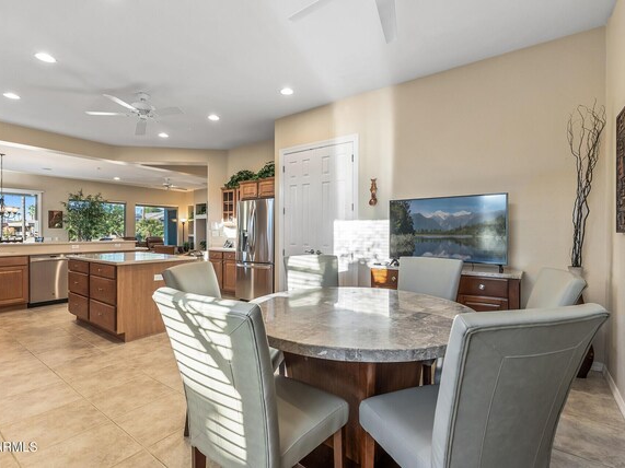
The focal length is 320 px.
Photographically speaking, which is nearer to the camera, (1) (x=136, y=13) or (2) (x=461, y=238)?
(1) (x=136, y=13)

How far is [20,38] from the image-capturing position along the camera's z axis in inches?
110

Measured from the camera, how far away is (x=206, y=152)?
6817 mm

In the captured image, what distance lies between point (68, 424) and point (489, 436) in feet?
7.72

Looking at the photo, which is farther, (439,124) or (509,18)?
(439,124)

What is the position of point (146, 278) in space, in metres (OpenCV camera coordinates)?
(-1.90, 0.51, 3.65)

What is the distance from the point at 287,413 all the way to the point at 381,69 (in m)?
3.35

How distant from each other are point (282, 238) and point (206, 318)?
12.8ft

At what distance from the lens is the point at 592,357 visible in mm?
2612

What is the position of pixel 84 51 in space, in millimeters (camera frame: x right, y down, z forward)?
(-2145, -1717, 3009)

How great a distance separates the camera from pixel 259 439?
1.02 metres

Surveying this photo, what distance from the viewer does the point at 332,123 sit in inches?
169

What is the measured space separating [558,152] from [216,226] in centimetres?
576

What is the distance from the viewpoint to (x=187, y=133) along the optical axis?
223 inches

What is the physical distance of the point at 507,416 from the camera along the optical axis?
88 cm

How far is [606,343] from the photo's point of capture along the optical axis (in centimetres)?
263

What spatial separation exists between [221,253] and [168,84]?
10.6ft

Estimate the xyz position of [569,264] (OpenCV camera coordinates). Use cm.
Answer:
(225, 26, 283)

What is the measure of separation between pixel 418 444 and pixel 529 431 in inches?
12.8

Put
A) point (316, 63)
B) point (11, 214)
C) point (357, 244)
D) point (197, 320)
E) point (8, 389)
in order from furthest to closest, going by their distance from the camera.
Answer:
point (11, 214) > point (357, 244) > point (316, 63) > point (8, 389) > point (197, 320)

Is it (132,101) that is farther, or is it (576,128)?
(132,101)

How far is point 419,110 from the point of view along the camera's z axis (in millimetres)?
3618

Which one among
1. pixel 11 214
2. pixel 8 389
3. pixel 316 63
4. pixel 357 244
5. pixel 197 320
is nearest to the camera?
pixel 197 320
